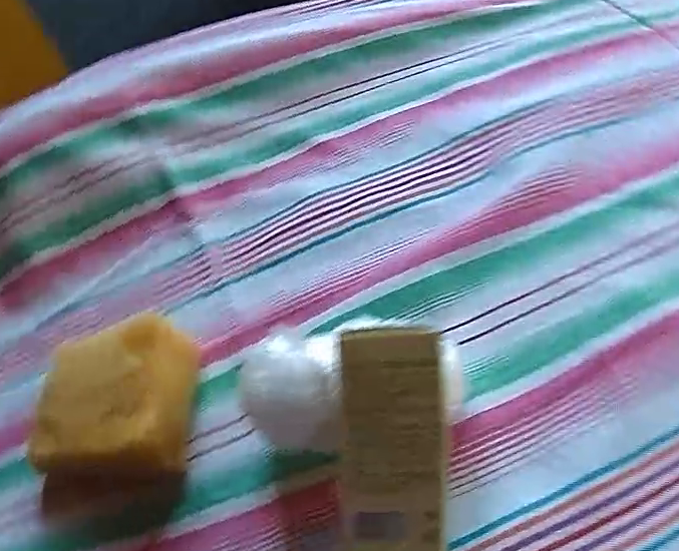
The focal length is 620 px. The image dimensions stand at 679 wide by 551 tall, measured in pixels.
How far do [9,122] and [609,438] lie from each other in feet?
1.19

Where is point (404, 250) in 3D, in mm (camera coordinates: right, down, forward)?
(29, -11, 274)

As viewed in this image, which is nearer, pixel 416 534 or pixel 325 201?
pixel 416 534

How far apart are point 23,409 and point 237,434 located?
0.380 ft

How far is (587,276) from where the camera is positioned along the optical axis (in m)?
0.24

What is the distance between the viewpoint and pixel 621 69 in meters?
0.34

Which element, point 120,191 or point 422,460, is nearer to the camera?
point 422,460

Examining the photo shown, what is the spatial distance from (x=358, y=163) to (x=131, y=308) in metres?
0.14

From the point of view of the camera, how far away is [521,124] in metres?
0.32

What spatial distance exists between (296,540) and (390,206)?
0.524ft

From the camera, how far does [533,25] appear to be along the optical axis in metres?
0.38

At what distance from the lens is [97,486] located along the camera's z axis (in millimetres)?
226

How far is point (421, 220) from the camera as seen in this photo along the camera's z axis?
0.932ft

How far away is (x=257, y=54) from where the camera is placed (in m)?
0.37

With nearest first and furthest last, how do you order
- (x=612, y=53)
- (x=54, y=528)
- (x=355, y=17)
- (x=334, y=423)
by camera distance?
(x=334, y=423) < (x=54, y=528) < (x=612, y=53) < (x=355, y=17)

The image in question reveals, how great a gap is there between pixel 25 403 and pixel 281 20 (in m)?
0.29

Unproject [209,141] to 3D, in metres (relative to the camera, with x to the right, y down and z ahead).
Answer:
(-0.070, -0.078, 0.345)

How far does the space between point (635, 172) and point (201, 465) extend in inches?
9.63

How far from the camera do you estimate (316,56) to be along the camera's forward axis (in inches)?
14.52

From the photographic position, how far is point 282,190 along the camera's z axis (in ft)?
1.05

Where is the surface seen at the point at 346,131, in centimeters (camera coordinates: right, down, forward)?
(0.7, -8.0, 33.9)

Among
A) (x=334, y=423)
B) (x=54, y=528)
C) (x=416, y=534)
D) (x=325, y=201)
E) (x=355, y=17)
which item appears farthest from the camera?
(x=355, y=17)
